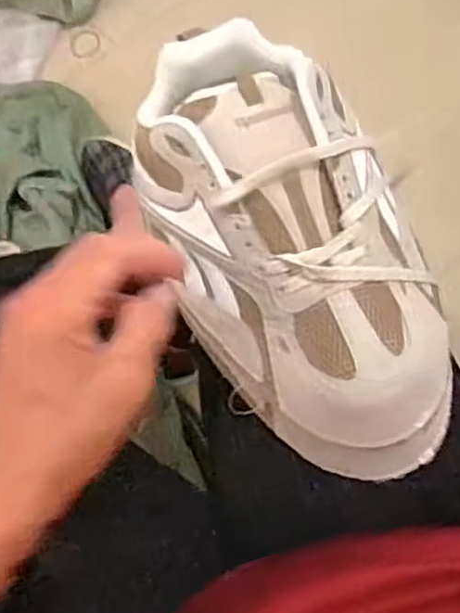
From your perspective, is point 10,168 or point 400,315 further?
point 10,168

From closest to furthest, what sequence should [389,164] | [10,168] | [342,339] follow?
[342,339] → [10,168] → [389,164]

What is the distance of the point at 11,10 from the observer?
3.641ft

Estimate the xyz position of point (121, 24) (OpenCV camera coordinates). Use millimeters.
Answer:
(-176, -467, 1103)

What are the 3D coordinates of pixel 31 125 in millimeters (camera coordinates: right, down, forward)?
(-277, -260, 975)

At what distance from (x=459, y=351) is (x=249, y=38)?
2.071 feet

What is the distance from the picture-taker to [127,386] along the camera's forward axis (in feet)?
0.964

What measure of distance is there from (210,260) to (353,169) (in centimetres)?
10.5

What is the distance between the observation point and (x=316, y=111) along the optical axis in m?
0.396

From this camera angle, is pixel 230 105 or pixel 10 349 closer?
pixel 10 349

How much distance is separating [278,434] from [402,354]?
10.0 centimetres

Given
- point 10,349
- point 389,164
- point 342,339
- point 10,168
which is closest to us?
point 10,349

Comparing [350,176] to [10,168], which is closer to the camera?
[350,176]

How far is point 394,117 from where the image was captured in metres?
1.007

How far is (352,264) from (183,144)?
0.402ft

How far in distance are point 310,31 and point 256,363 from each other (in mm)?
764

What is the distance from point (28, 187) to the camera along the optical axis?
85.9 cm

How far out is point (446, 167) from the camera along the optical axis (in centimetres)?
99.8

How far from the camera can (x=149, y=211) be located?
44.3 centimetres

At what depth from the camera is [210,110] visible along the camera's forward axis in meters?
0.397

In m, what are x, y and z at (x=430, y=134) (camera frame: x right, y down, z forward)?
(0.307, -0.264, 0.987)

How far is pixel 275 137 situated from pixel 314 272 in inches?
3.35

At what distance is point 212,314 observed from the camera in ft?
1.434
